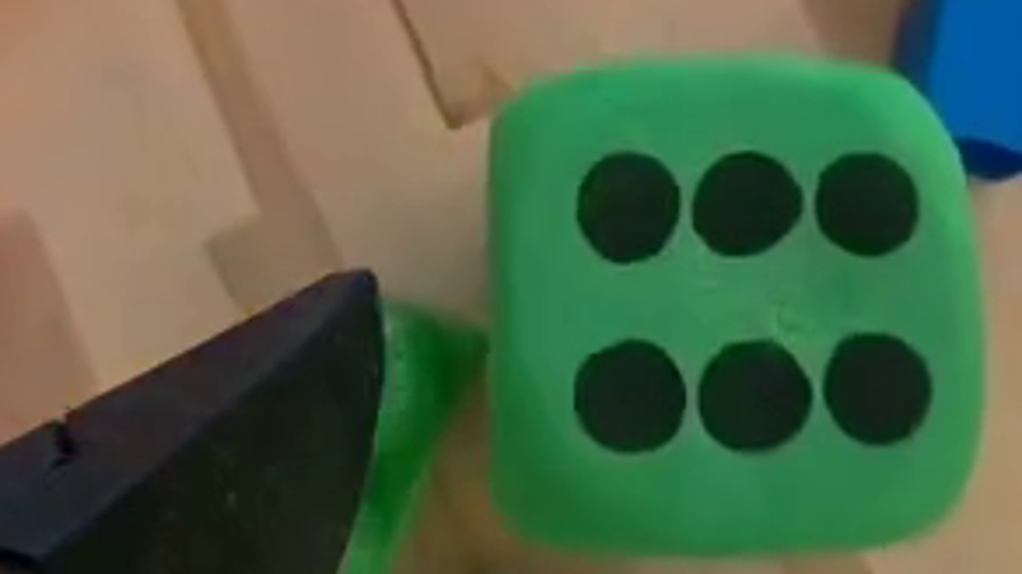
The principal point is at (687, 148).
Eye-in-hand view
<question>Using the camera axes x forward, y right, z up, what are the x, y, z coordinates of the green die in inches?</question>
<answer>[6.9, 0.3, -1.3]</answer>
